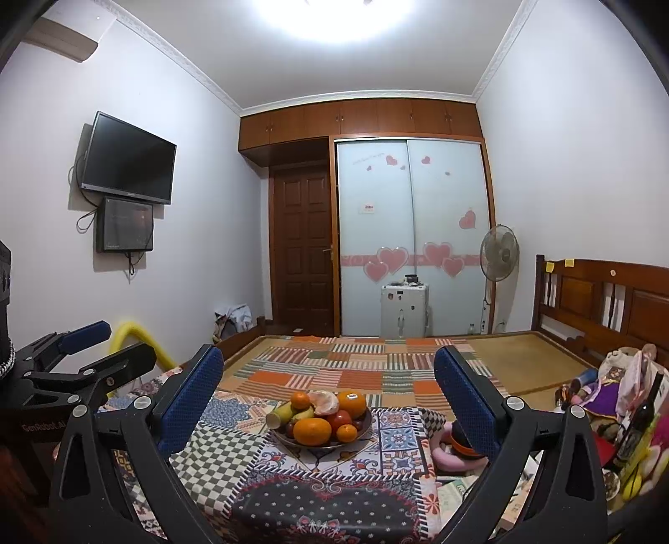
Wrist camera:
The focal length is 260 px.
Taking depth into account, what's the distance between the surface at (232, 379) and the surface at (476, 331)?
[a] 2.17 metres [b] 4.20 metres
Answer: a
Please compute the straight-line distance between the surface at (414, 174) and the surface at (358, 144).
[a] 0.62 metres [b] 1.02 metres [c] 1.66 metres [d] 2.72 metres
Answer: a
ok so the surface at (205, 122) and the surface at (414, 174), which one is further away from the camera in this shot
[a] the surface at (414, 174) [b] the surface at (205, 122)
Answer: a
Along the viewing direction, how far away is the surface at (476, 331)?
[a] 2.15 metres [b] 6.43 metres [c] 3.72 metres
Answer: a
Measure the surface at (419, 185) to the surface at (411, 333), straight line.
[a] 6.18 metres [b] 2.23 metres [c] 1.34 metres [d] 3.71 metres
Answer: c
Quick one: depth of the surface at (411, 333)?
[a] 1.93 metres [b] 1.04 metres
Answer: a
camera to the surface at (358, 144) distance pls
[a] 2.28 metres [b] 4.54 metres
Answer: a
